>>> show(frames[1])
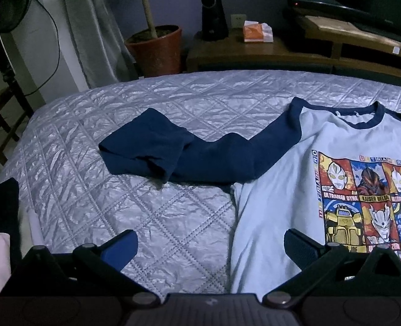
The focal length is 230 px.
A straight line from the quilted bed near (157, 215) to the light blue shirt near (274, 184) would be 12.9 cm long.
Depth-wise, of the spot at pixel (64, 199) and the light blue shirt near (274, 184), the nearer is the light blue shirt near (274, 184).
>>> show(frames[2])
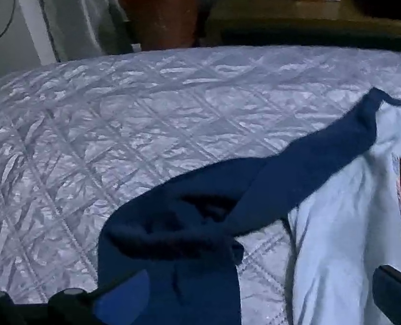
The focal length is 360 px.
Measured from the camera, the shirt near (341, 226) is 24.2 cm away.
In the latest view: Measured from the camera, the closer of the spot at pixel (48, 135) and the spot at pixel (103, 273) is the spot at pixel (103, 273).
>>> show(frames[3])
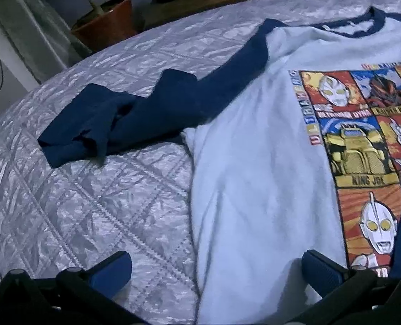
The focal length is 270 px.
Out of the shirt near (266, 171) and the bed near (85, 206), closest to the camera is the shirt.
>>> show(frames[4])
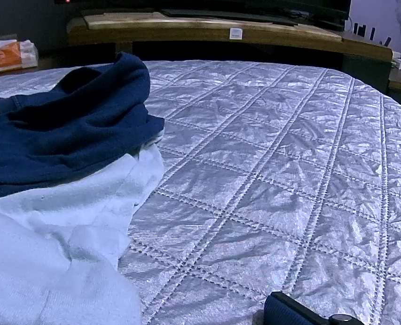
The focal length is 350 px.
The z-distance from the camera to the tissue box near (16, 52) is 82.9 cm.
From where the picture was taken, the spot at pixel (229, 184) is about 21.8 cm away.
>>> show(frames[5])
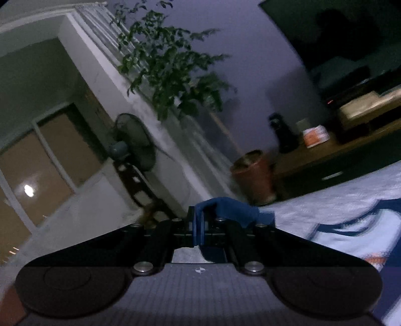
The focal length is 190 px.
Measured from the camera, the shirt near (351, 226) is 27.7 cm away.
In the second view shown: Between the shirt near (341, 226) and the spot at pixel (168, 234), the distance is 12.5 cm.
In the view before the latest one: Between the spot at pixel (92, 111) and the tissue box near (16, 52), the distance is 76.8 cm.
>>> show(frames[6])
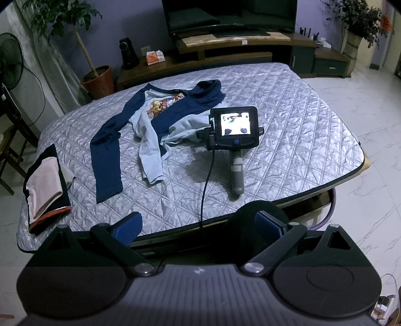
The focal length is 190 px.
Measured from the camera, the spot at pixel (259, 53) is 102.9 cm away.
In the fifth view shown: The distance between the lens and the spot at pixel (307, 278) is 4.6 cm.
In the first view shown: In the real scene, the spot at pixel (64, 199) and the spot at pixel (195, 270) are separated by 20.4 cm, point to point.
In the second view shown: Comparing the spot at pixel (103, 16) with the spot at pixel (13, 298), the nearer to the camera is the spot at pixel (13, 298).
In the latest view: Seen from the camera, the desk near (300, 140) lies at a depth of 44.9 cm.
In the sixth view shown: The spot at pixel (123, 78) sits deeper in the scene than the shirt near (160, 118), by 53.6 cm.
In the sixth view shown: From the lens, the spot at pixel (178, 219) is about 36.9 cm away.
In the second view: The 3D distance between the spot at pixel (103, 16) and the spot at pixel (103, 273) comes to 90.0 cm.
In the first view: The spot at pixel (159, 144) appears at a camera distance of 28.2 cm.
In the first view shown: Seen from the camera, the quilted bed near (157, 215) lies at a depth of 23.6 cm.
